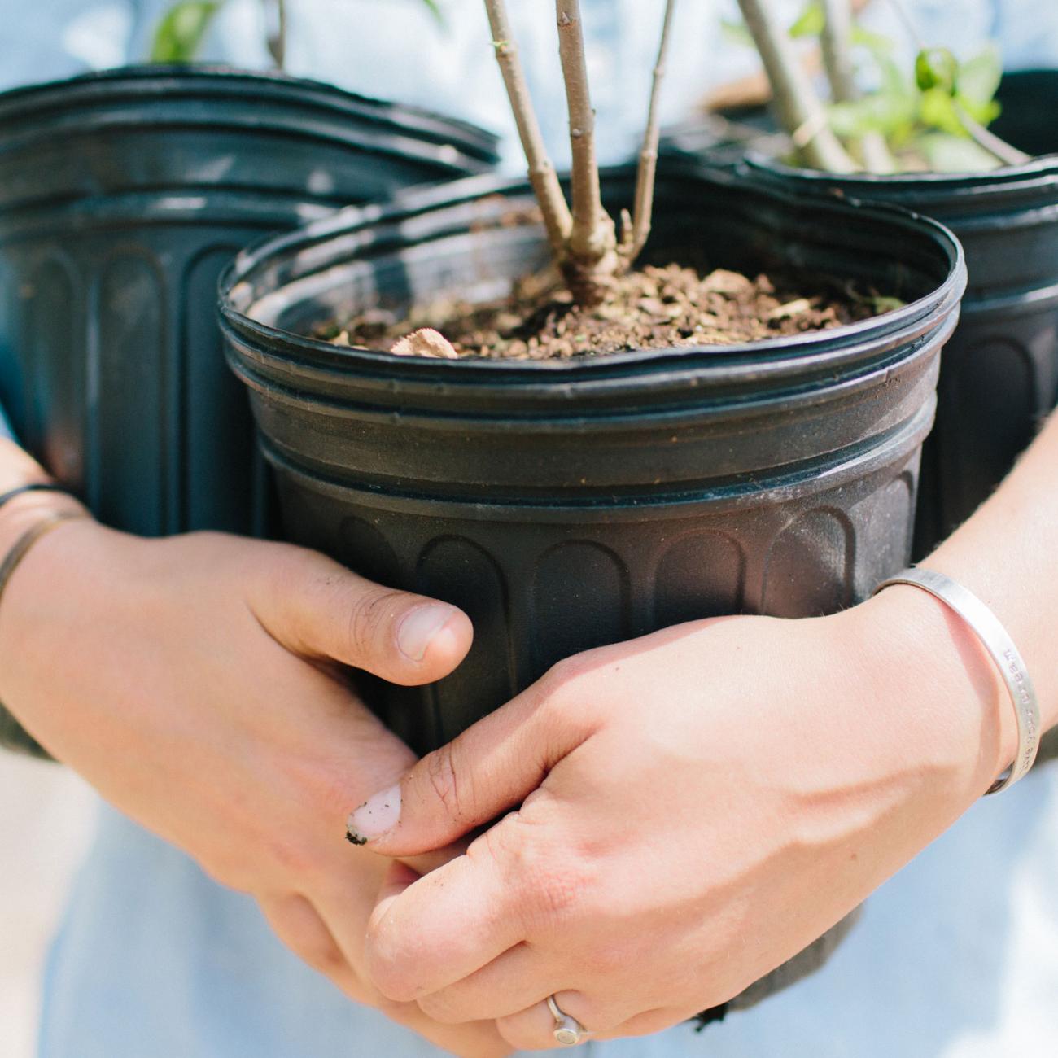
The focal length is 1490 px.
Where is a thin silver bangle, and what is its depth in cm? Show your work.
Position in the image: (998, 655)
Opposite edges: (932, 570), (1033, 761)
Size in the image = √((1033 − 932)² + (761 − 570)²) = 216 px
Actual size ≈ 5.3 cm
Depth = focal length × actual size ÷ size in the image = 1490 × 5.3 ÷ 216 = 36.6 cm
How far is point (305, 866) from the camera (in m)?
0.408
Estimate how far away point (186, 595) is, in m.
0.413
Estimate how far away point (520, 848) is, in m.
0.350
